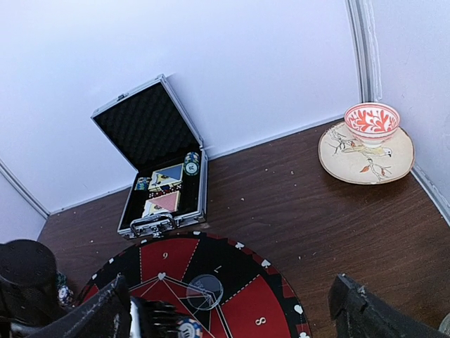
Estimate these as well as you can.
Operator: how far do I still have to push forward to be even with the blue-white chip at [190, 327]
A: 151 mm
B: 87 mm
Robot: B
Operator: As viewed from the wrist camera, by how much is the blue-white chip at [190, 327] above or below the gripper's line?
A: down: 199 mm
B: up: 199 mm
Robot: A
Operator: After a 200 mm push forward along its pointing axis, is the end effector still shy of the saucer at [355, 163]?
A: Yes
B: No
Robot: A
